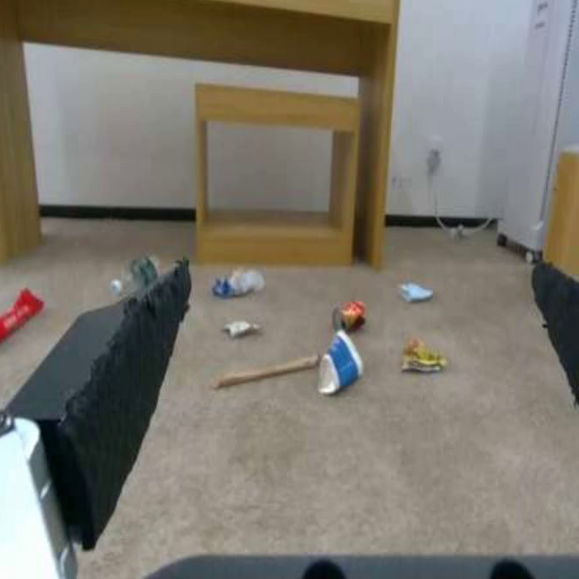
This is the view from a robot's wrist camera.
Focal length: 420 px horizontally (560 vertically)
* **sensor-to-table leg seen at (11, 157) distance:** 1446 millimetres.
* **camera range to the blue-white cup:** 905 millimetres.
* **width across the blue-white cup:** 96 millimetres.
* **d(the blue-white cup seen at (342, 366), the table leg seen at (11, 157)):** 1346 millimetres.
